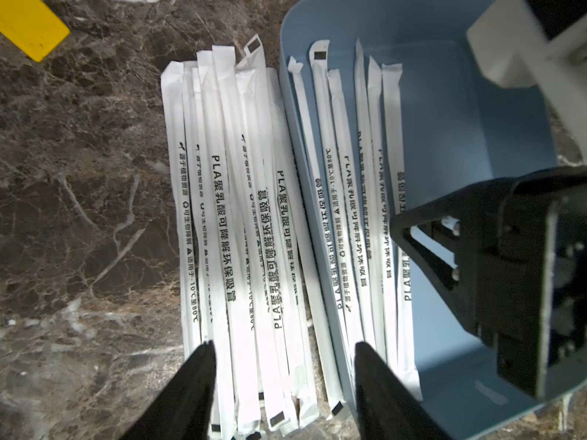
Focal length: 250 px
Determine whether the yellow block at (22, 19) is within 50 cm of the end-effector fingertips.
Yes
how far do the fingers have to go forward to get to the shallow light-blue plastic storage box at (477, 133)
15.3 cm
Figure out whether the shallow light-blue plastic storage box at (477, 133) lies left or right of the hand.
Right
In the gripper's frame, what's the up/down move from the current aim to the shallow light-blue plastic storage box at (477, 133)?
Up by 5.0 cm
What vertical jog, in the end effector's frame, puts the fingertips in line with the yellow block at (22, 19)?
Up by 11.9 cm
